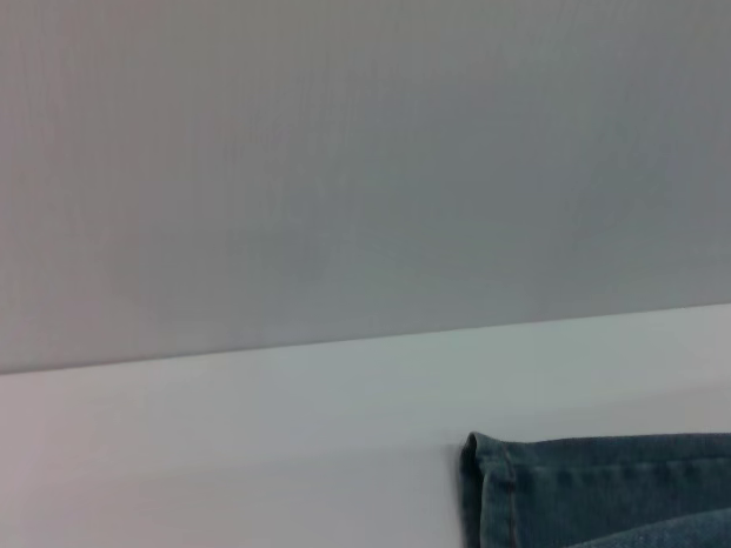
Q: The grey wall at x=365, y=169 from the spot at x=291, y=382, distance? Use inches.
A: 5in
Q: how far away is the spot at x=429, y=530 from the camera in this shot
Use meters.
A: 0.36m
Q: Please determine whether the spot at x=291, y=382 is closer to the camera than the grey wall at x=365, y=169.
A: nope
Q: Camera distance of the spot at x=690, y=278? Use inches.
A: 19in
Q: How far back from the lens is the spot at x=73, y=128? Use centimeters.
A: 30cm
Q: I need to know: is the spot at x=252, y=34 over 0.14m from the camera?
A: yep
